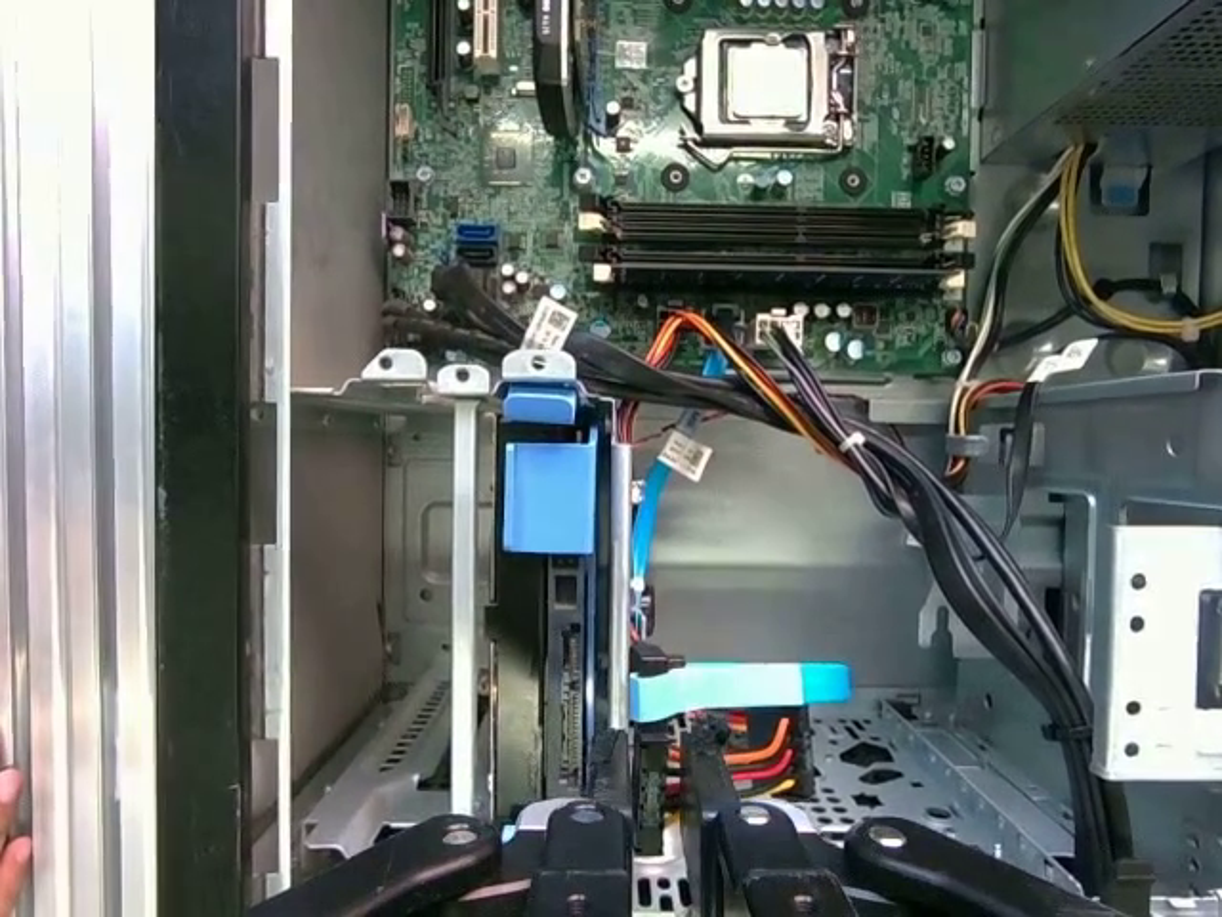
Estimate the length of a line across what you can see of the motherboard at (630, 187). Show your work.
Physical size ~ 24.3 cm
Edges: (390, 187), (970, 187)
Size in the image = 970 - 390 = 580 px
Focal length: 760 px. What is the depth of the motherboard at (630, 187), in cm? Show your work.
Distance from the camera = focal length * physical size / size in the image = 760 * 24.3 / 580 = 31.8 cm
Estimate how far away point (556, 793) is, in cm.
18.5
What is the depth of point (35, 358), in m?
0.334
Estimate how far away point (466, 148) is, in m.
0.316
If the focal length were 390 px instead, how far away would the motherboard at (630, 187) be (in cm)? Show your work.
Distance from the camera = focal length * physical size / size in the image = 390 * 24.3 / 580 = 16.3 cm
